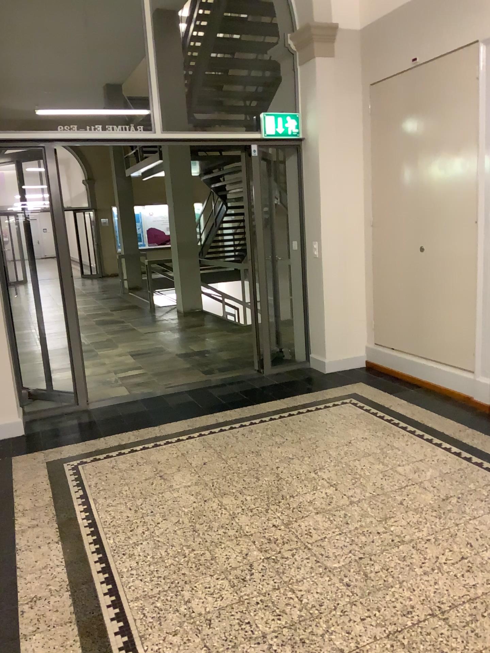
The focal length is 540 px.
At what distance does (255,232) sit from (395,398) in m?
1.90

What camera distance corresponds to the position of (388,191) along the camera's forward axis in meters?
4.66

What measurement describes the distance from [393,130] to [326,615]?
148 inches

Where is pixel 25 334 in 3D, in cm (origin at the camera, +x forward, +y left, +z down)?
(432, 175, 12)

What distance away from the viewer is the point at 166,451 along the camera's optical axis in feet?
11.6

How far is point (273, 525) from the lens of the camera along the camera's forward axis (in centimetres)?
259

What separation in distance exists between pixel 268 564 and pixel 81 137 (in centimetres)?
332

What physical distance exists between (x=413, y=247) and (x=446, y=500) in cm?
230

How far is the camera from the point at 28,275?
424cm

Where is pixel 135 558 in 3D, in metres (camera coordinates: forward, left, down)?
(2.39, 0.48, 1.06)

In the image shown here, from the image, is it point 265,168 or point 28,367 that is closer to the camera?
point 28,367

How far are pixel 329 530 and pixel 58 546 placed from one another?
1267mm

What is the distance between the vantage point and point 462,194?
3.87 m

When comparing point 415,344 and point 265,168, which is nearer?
point 415,344

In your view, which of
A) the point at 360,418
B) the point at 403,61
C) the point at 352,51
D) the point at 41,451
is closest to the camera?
the point at 41,451

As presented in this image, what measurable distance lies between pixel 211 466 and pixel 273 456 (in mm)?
388

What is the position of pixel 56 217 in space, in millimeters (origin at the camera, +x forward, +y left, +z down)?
(4215, 1463, -799)

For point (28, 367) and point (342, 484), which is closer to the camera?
point (342, 484)

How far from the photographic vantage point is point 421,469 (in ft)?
10.0

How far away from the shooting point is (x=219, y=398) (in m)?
4.48

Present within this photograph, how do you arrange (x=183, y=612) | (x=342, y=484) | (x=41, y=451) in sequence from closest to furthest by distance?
(x=183, y=612)
(x=342, y=484)
(x=41, y=451)

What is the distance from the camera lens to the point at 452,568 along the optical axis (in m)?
2.20

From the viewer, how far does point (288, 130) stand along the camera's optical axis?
480 centimetres
